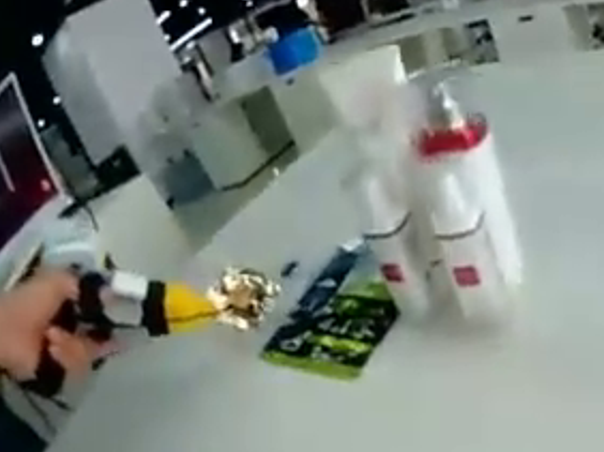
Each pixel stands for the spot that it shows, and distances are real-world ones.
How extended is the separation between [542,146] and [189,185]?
419.4 centimetres

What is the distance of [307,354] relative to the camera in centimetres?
34.5

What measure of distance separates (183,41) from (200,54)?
0.934 ft

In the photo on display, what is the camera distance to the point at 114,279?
0.36 m

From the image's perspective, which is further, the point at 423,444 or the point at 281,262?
the point at 281,262

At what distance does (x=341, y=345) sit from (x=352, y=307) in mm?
42

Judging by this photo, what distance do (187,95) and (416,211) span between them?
13.203ft

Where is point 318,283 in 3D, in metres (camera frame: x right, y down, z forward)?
(0.015, 0.054, 0.424)

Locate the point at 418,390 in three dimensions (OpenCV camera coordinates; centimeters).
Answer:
(7.1, 10.3, 25.9)

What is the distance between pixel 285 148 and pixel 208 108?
32.05 inches

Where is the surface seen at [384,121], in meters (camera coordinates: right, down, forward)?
(0.047, -0.065, 0.269)

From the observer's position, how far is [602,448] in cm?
16.2

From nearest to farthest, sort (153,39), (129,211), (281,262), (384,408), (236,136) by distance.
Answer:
(384,408) < (281,262) < (129,211) < (236,136) < (153,39)

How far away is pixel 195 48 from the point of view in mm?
5115

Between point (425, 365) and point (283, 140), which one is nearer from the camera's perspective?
point (425, 365)

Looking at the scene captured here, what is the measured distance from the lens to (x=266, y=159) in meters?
4.06

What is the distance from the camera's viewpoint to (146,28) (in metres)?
4.30

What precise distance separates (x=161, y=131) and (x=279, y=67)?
5.494 feet

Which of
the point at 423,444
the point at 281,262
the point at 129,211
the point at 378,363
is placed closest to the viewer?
the point at 423,444

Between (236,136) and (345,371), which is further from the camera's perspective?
(236,136)

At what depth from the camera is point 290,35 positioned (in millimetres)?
2979

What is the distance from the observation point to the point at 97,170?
460.7 centimetres

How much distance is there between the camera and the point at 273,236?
59.2cm
